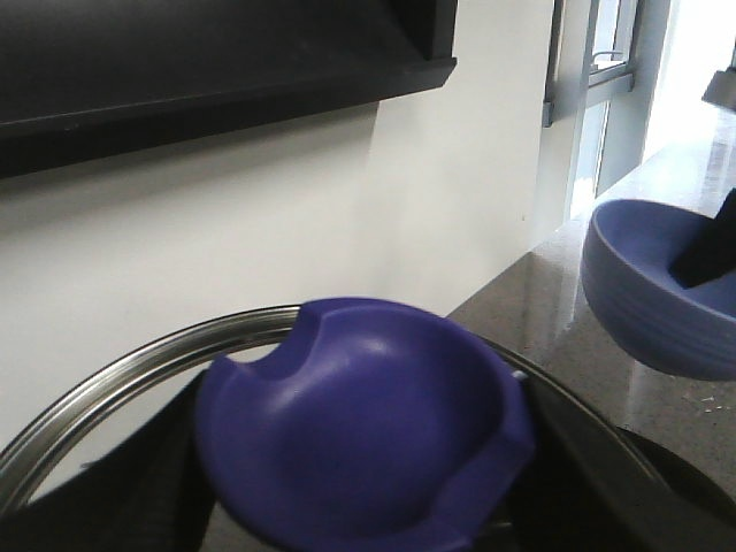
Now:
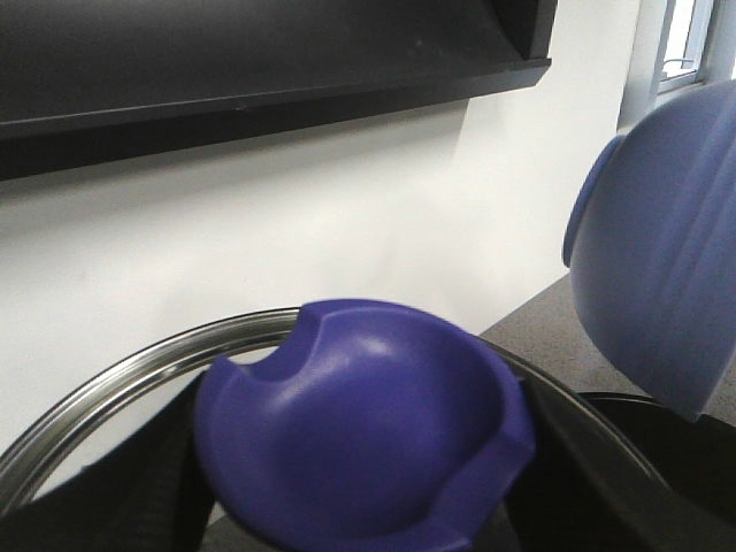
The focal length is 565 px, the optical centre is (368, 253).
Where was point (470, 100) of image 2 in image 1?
[380, 103]
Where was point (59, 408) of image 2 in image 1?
moved
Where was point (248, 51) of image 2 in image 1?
[89, 59]
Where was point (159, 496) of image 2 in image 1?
on the gripper
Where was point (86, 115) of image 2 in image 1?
out of view
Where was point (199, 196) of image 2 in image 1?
[58, 222]
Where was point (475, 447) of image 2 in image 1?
on the gripper
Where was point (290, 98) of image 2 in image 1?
[142, 111]
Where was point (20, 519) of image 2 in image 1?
on the gripper
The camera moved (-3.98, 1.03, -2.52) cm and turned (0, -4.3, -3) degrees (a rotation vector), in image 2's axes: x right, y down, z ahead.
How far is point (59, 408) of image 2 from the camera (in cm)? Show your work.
In image 1: it moved, so can't triangulate
Estimated depth ≈ 15.1 cm
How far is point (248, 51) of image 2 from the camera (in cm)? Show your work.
In image 1: (89, 59)
Lens distortion: small
Corrected for the turn = (89, 59) rotated by (0, 4.3, 3) degrees = (150, 53)
Shift in x = 150 - 248 = -98 px
Pixels from centre = 150 - 368 = -218 px
Depth = (focal length × move right - pixels from centre × move ahead) / shift = (565 × (-3.98) - (-218) × (-2.52)) / (-98) = (-2248.7 - 549.36) / (-98) = -2798.06 / (-98) = 28.6 cm
